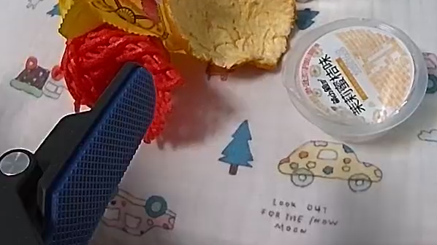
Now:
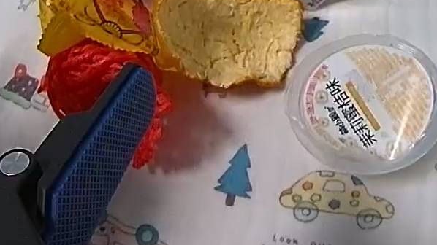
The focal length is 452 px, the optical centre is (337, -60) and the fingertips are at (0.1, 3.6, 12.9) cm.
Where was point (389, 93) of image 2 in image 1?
[374, 68]
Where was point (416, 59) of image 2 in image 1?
[398, 38]
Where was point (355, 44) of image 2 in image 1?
[343, 26]
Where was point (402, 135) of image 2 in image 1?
[386, 104]
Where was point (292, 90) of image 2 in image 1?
[288, 67]
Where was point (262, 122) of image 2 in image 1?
[261, 99]
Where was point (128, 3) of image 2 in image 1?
out of view
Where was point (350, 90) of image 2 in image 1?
[340, 65]
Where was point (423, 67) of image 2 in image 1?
[404, 45]
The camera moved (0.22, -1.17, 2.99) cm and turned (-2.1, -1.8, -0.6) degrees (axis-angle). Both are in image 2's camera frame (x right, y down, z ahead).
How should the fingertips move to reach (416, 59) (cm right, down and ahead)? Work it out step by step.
In image 1: (398, 38)
Lens distortion: small
Corrected for the turn = (398, 38) rotated by (2.1, 1.8, 0.6) degrees = (411, 22)
Disparity in y = 22 - 59 = -37 px
Pixels from centre = 22 - (-60) = 82 px
Depth = (focal length * move down - pixels from centre * move ahead) / disparity = (452 * (-1.17) - 82 * 2.99) / (-37) = (-528.84 - 245.18) / (-37) = -774.02 / (-37) = 20.9 cm
Right of the camera ~ 3.8 cm
Down from the camera ~ 5.7 cm
From the fingertips = (right, down, depth) - fingertips = (3.8, 5.7, 20.9) - (0.1, 3.6, 12.9) = (3.7, 2.1, 8.0) cm
Between the fingers? no
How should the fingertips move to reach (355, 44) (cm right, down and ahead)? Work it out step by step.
In image 1: (343, 26)
Lens distortion: small
Corrected for the turn = (343, 26) rotated by (2.1, 1.8, 0.6) degrees = (356, 9)
Disparity in y = 9 - 44 = -35 px
Pixels from centre = 9 - (-60) = 69 px
Depth = (focal length * move down - pixels from centre * move ahead) / disparity = (452 * (-1.17) - 69 * 2.99) / (-35) = (-528.84 - 206.31) / (-35) = -735.15 / (-35) = 21.0 cm
Right of the camera ~ 0.9 cm
Down from the camera ~ 5.0 cm
From the fingertips = (right, down, depth) - fingertips = (0.9, 5.0, 21.0) - (0.1, 3.6, 12.9) = (0.8, 1.4, 8.1) cm
Between the fingers? no
